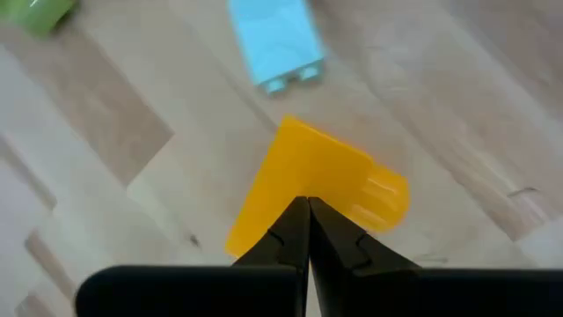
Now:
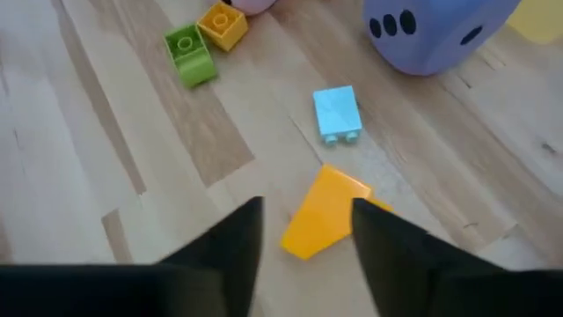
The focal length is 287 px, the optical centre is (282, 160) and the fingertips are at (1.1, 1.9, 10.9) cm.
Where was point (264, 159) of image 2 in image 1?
[186, 133]
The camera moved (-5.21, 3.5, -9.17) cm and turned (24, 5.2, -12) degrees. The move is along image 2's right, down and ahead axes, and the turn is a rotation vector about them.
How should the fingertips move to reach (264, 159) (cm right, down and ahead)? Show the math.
Match in image 1: (186, 133)
Lens distortion: small
Without the rotation = (186, 133) rotated by (-24, -5.2, 12) degrees = (147, 233)
Shift in x = 147 − 264 = -117 px
Pixels from centre = 147 − 282 = -135 px
Depth = (focal length × move right − pixels from centre × move ahead) ÷ shift = (287 × (-5.21) − (-135) × (-9.17)) ÷ (-117) = (-1495.27 − 1237.95) ÷ (-117) = -2733.22 ÷ (-117) = 23.4 cm
Right of the camera = (x − centre x) × depth ÷ focal length = (264 − 282) × 23.4 ÷ 287 = -1.5 cm
Down from the camera = (y − centre y) × depth ÷ focal length = (159 − 160) × 23.4 ÷ 287 = -0.1 cm
Offset = (right, down, depth) − fingertips = (-1.5, -0.1, 23.4) − (1.1, 1.9, 10.9) = (-2.6, -2.0, 12.5) cm
Between the fingers? no
